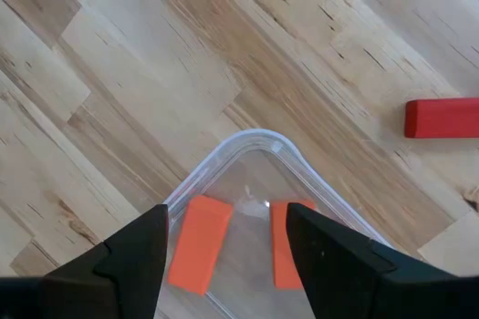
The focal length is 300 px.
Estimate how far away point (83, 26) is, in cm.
23.2
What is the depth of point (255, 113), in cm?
21.8
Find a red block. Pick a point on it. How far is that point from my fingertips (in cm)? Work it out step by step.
Where the fingertips would meet: pixel (232, 215), depth ~ 10.9 cm
Red block: pixel (448, 118), depth ~ 18.4 cm
Ahead = object depth - fingertip depth = 18.4 - 10.9 = 7.5 cm
Right of the fingertips ~ 14.3 cm
Down from the fingertips ~ -4.7 cm
Straight-line distance = sqrt(ahead**2 + right**2 + down**2) = sqrt(7.5**2 + 14.3**2 + (-4.7)**2) = 16.8 cm
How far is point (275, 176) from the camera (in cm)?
22.1
